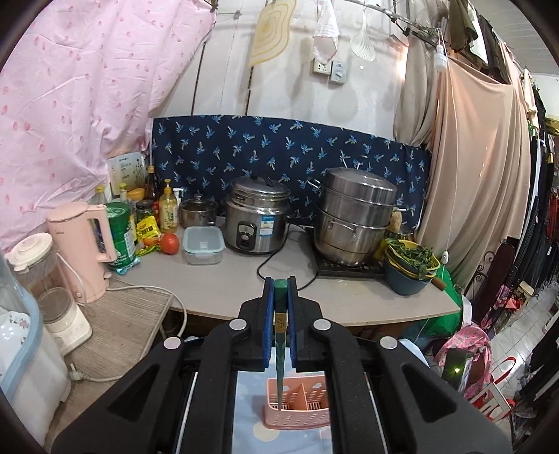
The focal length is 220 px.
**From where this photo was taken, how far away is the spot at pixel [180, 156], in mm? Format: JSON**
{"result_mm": 934}

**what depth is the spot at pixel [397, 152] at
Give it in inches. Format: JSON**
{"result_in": 36.7}

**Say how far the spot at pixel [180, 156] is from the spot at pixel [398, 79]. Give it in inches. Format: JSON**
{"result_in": 50.1}

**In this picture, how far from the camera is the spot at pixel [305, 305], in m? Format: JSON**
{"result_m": 0.092}

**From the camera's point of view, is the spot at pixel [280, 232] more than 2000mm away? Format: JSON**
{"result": false}

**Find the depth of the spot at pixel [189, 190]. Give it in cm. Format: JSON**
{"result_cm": 101.5}

